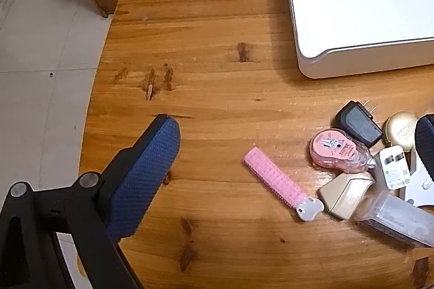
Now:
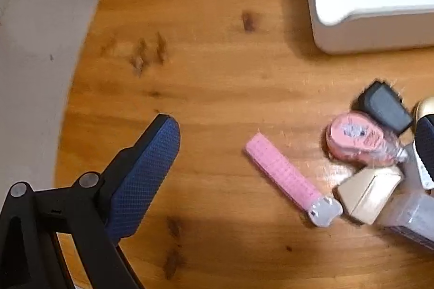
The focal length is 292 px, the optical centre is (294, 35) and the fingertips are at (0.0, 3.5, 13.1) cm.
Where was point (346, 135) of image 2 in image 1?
[325, 147]
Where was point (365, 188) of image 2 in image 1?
[342, 189]
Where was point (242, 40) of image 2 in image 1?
[238, 69]
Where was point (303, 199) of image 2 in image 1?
[292, 199]
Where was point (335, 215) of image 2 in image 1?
[318, 211]
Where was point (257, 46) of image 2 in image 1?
[251, 74]
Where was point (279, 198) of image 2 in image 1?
[272, 199]
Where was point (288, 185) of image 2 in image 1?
[279, 188]
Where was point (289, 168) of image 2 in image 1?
[280, 174]
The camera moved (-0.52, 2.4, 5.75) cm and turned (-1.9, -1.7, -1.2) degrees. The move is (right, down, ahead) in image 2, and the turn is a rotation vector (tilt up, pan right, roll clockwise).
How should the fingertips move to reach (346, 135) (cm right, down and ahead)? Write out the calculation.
Match in image 1: (325, 147)
Lens distortion: small
Corrected for the turn = (325, 147) rotated by (1.9, 1.7, 1.2) degrees = (331, 137)
Shift in x = 331 - 346 = -15 px
Pixels from centre = 331 - 294 = 37 px
Depth = (focal length × move right - pixels from centre × move ahead) / shift = (292 × (-0.52) - 37 × 5.75) / (-15) = (-151.84 - 212.75) / (-15) = -364.59 / (-15) = 24.3 cm
Right of the camera ≈ 4.6 cm
Down from the camera ≈ 8.8 cm
Offset = (right, down, depth) - fingertips = (4.6, 8.8, 24.3) - (0.0, 3.5, 13.1) = (4.6, 5.3, 11.2) cm
Would the fingertips close on that exact spot? no
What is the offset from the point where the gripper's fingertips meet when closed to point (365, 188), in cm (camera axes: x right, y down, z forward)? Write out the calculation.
Match in image 1: (342, 189)
Lens distortion: too large to triangulate
Estimated depth ≈ 21.9 cm
Right of the camera ≈ 6.1 cm
Down from the camera ≈ 13.1 cm
Offset = (right, down, depth) - fingertips = (6.1, 13.1, 21.9) - (0.0, 3.5, 13.1) = (6.1, 9.6, 8.8) cm
Would the fingertips close on that exact spot? no
